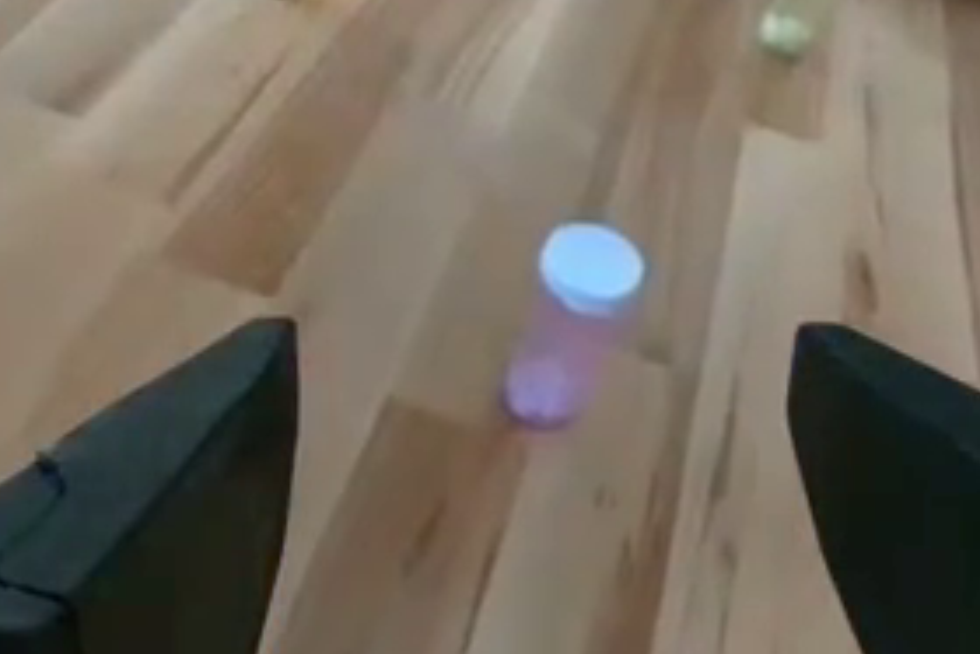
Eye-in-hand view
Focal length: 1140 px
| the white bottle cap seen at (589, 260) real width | 26 mm |
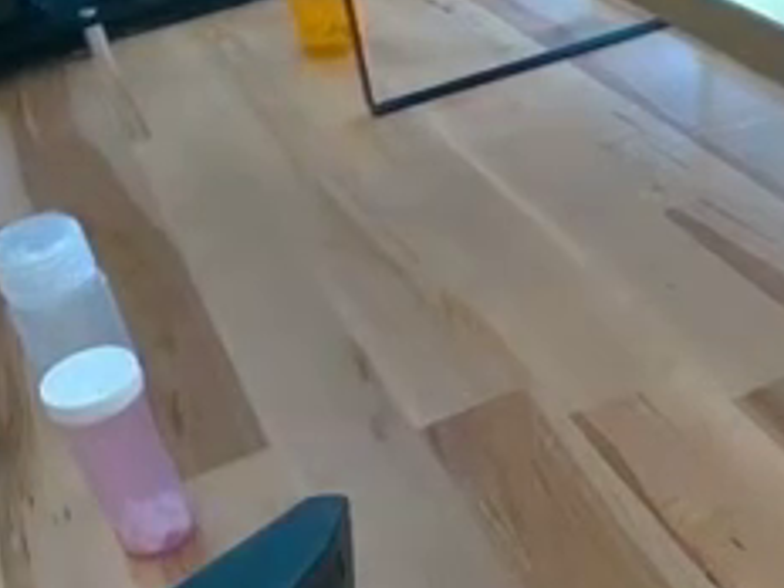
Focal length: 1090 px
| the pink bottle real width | 22 mm |
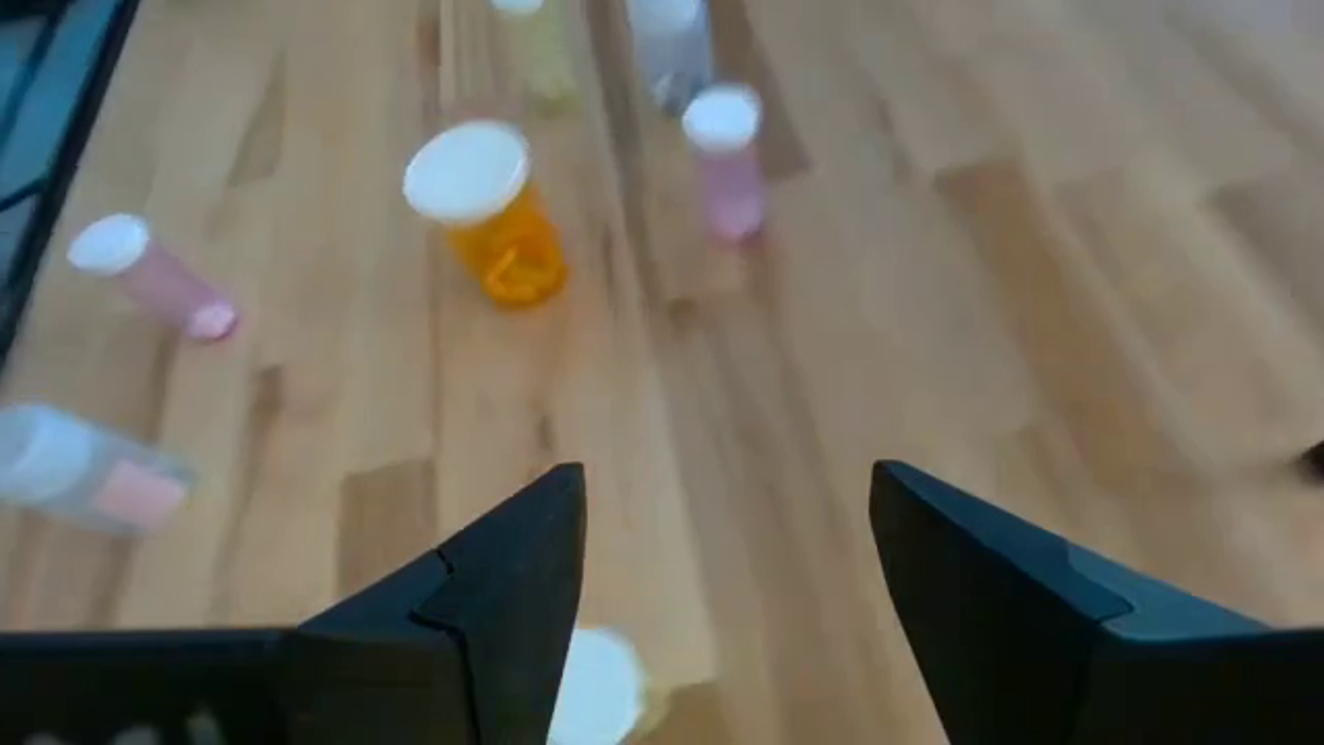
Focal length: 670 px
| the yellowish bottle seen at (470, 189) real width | 41 mm |
